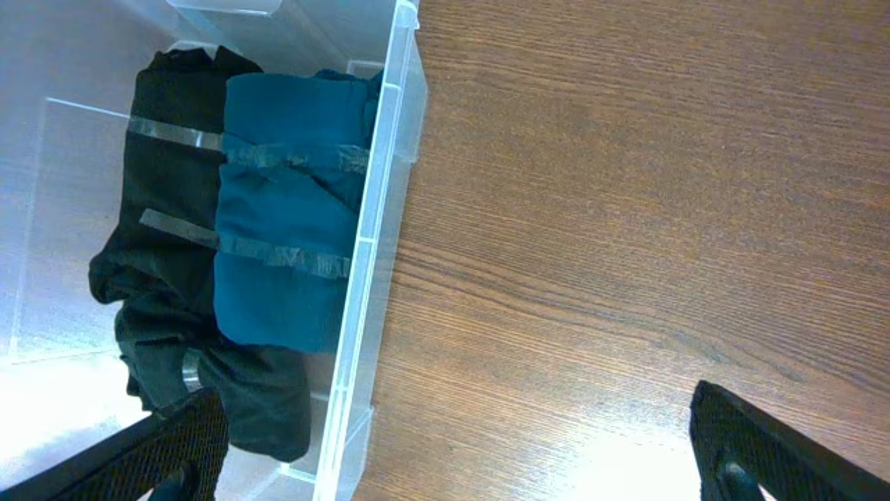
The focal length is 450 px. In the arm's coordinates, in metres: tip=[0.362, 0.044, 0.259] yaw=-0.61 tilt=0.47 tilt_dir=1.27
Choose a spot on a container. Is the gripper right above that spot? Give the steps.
Container: at (78, 46)
Spot straight below the gripper: (493, 298)
Offset right in the image ≈ -0.299 m
Offset up in the image ≈ 0.184 m
Image right, in the arm's axes = (cos(yaw), sin(yaw)) = (cos(-0.61), sin(-0.61)) = (0.820, -0.573)
Image up, in the arm's axes = (-sin(yaw), cos(yaw)) = (0.573, 0.820)
Move = offset right × image right + offset up × image up = -0.299 × (0.820, -0.573) + 0.184 × (0.573, 0.820) = (-0.140, 0.322) m
Goal = tip + move = (0.362, 0.044) + (-0.140, 0.322) = (0.222, 0.366) m
Length of the move = √((-0.140)² + 0.322²) = 0.351 m
Lined up (within 0.02 m)? 0.351 ≥ 0.02, so no
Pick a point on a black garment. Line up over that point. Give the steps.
Black garment: at (149, 269)
Spot straight below the gripper: (493, 298)
Offset right in the image ≈ -0.250 m
Offset up in the image ≈ 0.021 m
Image right, in the arm's axes = (cos(yaw), sin(yaw)) = (cos(-0.61), sin(-0.61)) = (0.820, -0.573)
Image up, in the arm's axes = (-sin(yaw), cos(yaw)) = (0.573, 0.820)
Move = offset right × image right + offset up × image up = -0.250 × (0.820, -0.573) + 0.021 × (0.573, 0.820) = (-0.193, 0.160) m
Goal = tip + move = (0.362, 0.044) + (-0.193, 0.160) = (0.169, 0.204) m
Length of the move = √((-0.193)² + 0.160²) = 0.251 m
Already lined up (within 0.02 m)? 0.251 ≥ 0.02, so no
